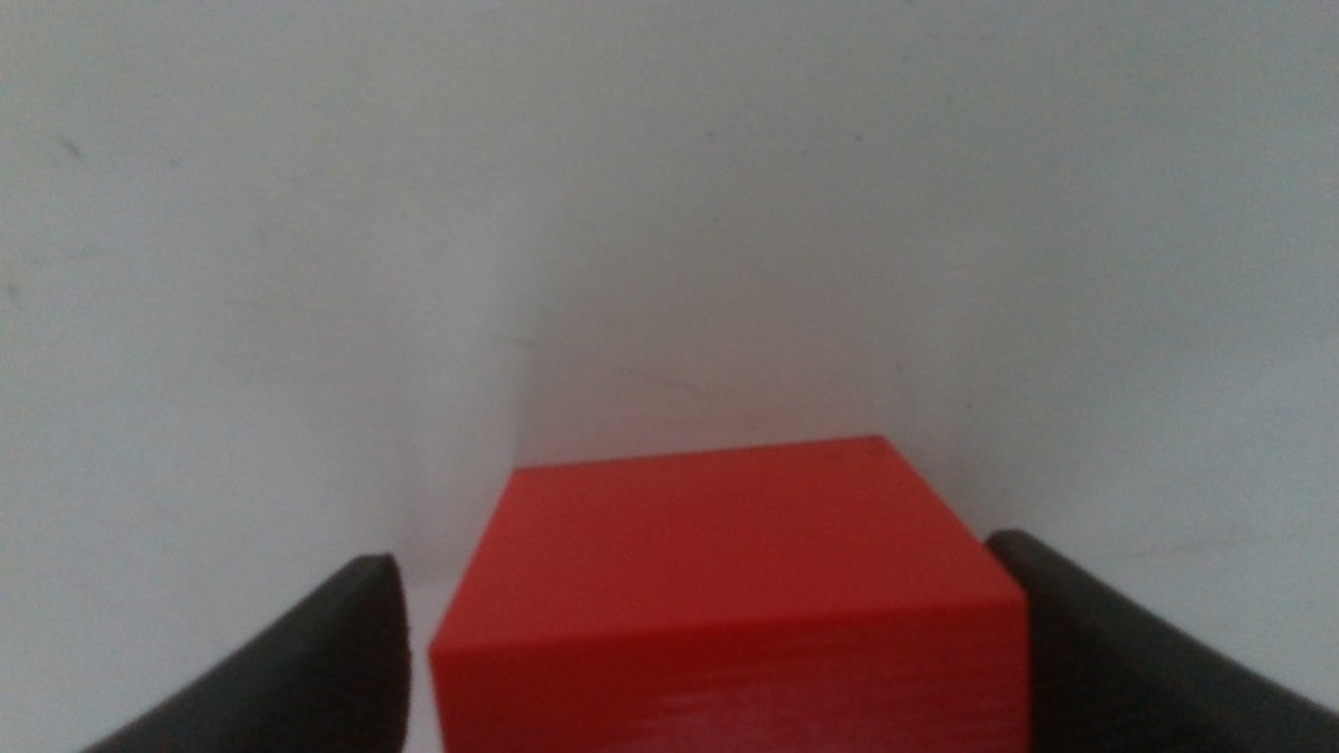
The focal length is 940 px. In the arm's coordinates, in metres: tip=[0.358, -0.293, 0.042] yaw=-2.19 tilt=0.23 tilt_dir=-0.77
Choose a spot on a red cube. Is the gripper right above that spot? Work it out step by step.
Red cube: pixel (720, 597)
Going straight down, the gripper lands at: (709, 608)
Error right in the image: about -0.001 m
Error up in the image: about 0.013 m
Image right, in the arm's axes = (cos(yaw), sin(yaw)) = (cos(-2.19), sin(-2.19)) = (-0.580, -0.814)
Image up, in the arm's axes = (-sin(yaw), cos(yaw)) = (0.814, -0.580)
Move = error right * image right + error up * image up = -0.001 * (-0.580, -0.814) + 0.013 * (0.814, -0.580) = (0.011, -0.007) m
Target = tip + move = (0.358, -0.293) + (0.011, -0.007) = (0.369, -0.300) m
Length of the move = sqrt(0.011^2 + (-0.007)^2) = 0.013 m
Lined up (within 0.02 m)? 0.013 < 0.02, so yes
